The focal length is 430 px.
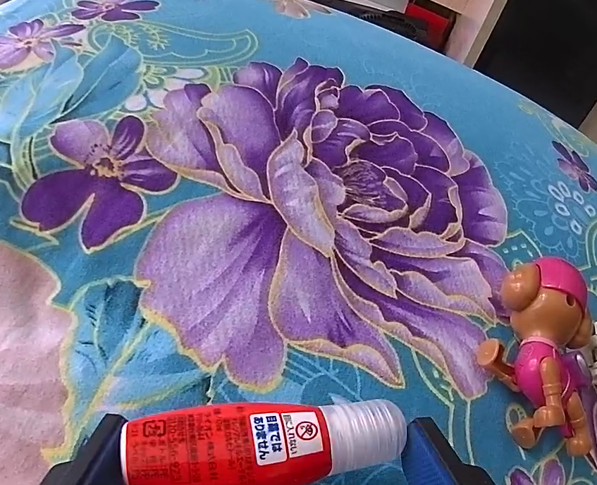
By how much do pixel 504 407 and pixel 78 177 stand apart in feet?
0.66

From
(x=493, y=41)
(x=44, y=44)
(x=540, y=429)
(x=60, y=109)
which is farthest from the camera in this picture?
(x=493, y=41)

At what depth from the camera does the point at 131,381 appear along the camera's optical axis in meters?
0.13

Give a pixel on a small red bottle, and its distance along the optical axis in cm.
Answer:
(228, 457), 9.5 cm

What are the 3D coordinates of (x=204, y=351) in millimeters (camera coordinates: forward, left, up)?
(139, 31, -36)

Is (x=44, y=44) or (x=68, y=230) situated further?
(x=44, y=44)

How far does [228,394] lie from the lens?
5.20 inches

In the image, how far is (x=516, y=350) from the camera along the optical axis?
0.17 meters

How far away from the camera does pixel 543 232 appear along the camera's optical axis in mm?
223

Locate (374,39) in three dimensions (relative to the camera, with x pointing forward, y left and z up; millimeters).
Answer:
(319, -63, 165)

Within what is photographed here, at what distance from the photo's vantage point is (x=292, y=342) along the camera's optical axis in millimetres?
150

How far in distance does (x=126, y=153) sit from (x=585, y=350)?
23.2 cm

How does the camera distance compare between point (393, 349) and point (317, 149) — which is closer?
point (393, 349)

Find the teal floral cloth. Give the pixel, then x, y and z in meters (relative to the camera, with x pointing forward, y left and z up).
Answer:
(185, 104), at (0.214, 0.058, 0.074)

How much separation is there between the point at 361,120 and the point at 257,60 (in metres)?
0.08

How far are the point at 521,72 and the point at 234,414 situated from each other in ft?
4.12

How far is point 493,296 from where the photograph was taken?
0.612ft

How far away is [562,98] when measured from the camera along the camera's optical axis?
3.389 feet

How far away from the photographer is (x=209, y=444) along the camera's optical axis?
96 millimetres
